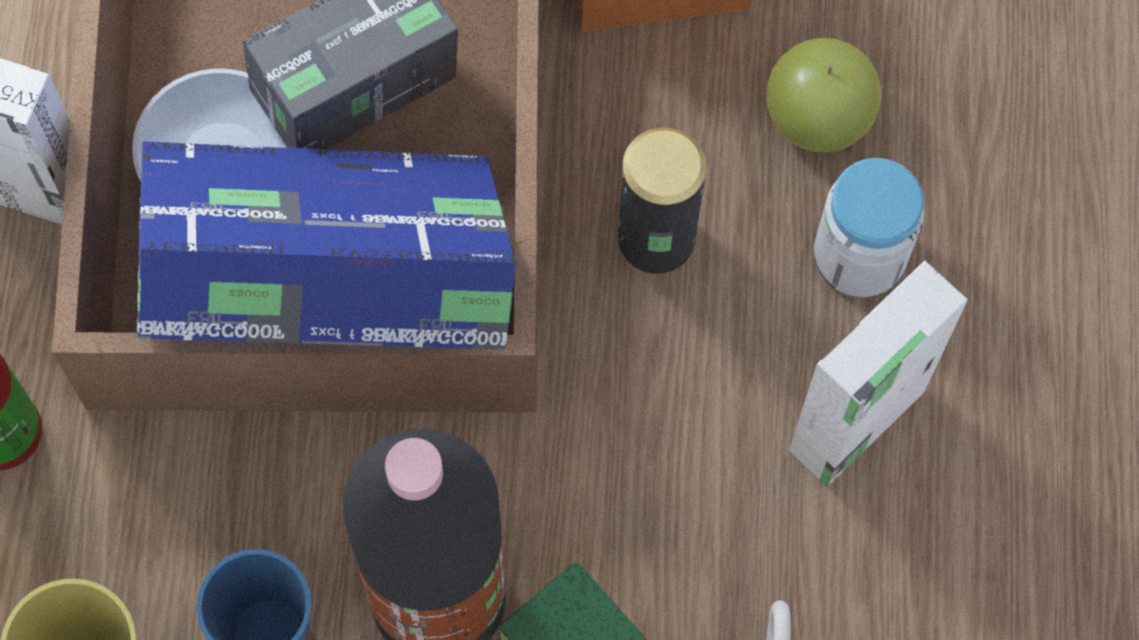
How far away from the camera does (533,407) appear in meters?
1.628

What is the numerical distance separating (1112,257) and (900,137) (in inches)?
6.57

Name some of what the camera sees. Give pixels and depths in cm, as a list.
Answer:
- bottle [427,537]: 133.9 cm

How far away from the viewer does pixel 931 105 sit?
5.628ft

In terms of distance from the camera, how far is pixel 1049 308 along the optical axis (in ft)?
5.466

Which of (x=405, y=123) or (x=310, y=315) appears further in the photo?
(x=405, y=123)

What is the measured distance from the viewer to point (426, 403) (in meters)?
1.619

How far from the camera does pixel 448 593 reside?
1404 millimetres

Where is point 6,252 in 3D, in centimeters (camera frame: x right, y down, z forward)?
(-38.4, -4.6, 167.4)

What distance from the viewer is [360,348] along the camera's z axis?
5.006ft

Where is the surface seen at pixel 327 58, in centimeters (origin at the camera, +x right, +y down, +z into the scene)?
(-15.7, -17.0, 159.6)

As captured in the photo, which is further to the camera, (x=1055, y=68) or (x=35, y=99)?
(x=1055, y=68)

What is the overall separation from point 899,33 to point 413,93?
0.350 metres

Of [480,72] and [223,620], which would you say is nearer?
[223,620]

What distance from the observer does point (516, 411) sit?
1.635 metres

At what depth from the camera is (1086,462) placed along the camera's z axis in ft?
5.347

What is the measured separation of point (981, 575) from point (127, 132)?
2.148ft

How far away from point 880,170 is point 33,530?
60.1 centimetres
